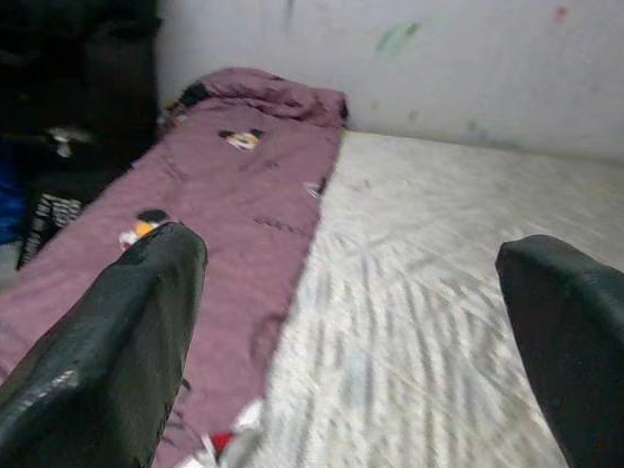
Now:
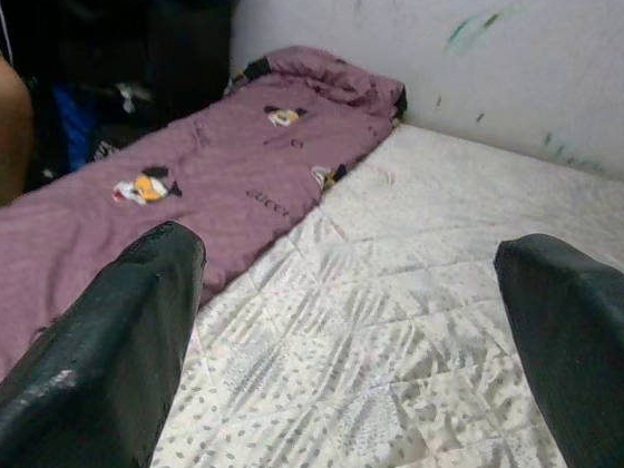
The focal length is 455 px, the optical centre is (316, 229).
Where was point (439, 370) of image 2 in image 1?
[500, 341]
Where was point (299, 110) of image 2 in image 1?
[254, 131]
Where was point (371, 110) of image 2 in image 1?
[319, 122]
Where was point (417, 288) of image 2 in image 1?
[444, 275]
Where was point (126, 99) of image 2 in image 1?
[61, 144]
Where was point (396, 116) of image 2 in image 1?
[341, 124]
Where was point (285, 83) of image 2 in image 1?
[227, 105]
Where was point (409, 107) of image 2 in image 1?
[350, 114]
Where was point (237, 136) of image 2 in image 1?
[212, 166]
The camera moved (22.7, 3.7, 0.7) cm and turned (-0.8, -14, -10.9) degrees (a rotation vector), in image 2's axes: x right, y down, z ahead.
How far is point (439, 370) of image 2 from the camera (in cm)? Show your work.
Same point in image 1: (500, 341)
Lens distortion: small
Without the rotation = (500, 341) rotated by (0.8, 14, 10.9) degrees = (616, 398)
Shift in x = 616 - 439 = 177 px
Pixels from centre = 616 - 316 = 300 px
Depth = (focal length * move right - pixels from centre * move ahead) / shift = (455 * 22.7 - 300 * 0.7) / 177 = (10328.5 - 210) / 177 = 10118.5 / 177 = 57.2 cm
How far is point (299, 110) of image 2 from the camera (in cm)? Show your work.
Same point in image 1: (254, 131)
Lens distortion: small
Without the rotation = (254, 131) rotated by (0.8, 14, 10.9) degrees = (385, 125)
Shift in x = 385 - 299 = 86 px
Pixels from centre = 385 - 316 = 69 px
Depth = (focal length * move right - pixels from centre * move ahead) / shift = (455 * 22.7 - 69 * 0.7) / 86 = (10328.5 - 48.3) / 86 = 10280.2 / 86 = 119.5 cm
